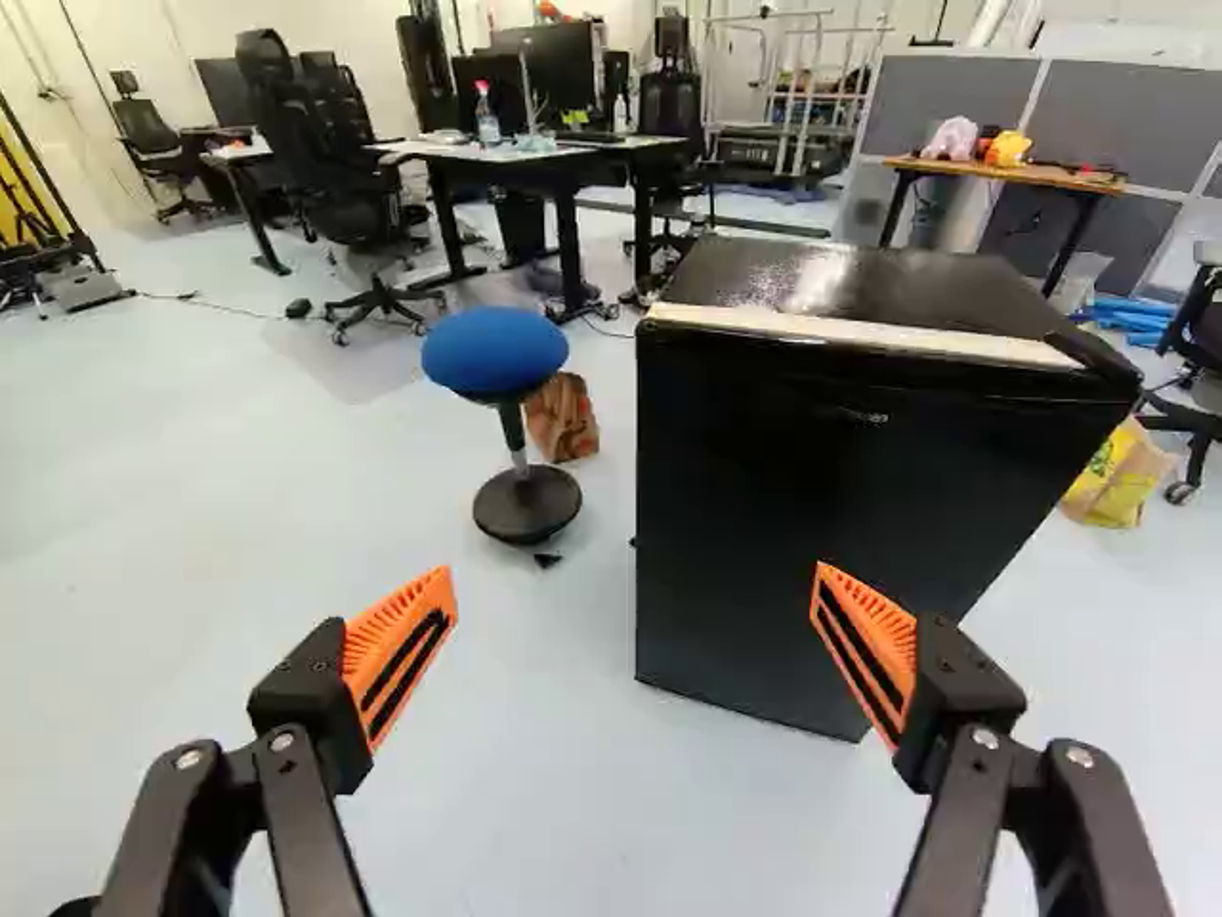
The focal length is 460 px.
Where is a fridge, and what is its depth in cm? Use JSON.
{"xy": [820, 509], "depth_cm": 55.2}
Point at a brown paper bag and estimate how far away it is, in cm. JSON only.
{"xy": [562, 415], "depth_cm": 143.1}
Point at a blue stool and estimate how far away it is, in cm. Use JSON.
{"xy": [497, 356], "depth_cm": 89.4}
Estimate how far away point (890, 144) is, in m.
2.607
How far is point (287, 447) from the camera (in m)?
1.678
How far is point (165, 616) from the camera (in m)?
1.118
